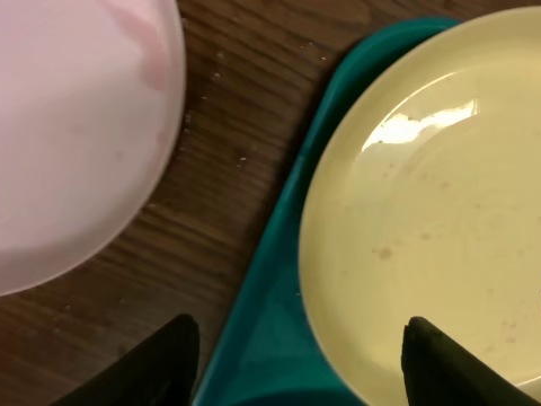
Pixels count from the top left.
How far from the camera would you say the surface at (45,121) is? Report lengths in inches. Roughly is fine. That's 7 inches.
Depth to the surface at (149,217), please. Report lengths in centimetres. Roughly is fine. I'd estimate 17 centimetres.
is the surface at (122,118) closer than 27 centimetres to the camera yes
